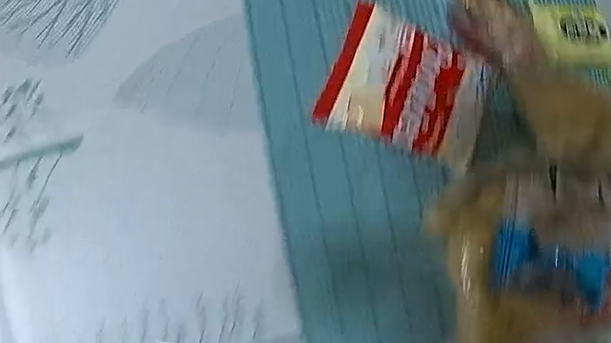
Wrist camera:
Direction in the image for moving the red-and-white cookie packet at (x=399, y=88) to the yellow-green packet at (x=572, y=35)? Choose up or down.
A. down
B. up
B
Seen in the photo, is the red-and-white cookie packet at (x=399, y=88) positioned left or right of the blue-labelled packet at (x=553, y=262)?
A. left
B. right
A
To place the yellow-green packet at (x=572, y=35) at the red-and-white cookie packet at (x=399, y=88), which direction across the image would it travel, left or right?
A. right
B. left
B
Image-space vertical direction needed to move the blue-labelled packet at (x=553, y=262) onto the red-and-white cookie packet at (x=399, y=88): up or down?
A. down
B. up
B
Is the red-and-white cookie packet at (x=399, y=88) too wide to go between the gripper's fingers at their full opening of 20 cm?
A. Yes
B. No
B
